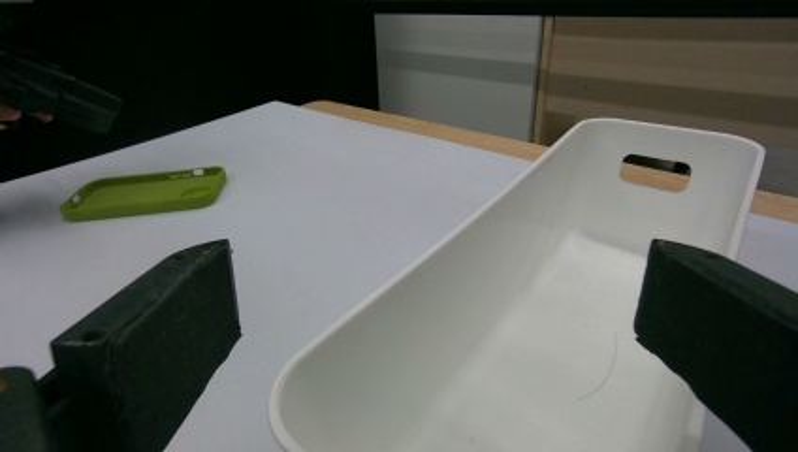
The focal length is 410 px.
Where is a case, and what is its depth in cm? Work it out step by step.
Position in the image: (142, 193)
Edge pixels: (62, 203), (222, 185)
Span in pixels = √((222 - 62)² + (203 - 185)²) = 161 px
Physical span ≈ 15.8 cm
Distance from the camera = focal length × physical span / span in pixels = 410 × 15.8 / 161 = 40.2 cm
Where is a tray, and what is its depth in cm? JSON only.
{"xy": [582, 283], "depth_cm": 27.6}
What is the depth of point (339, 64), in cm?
157.9
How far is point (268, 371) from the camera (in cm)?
23.3
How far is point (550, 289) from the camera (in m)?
0.273
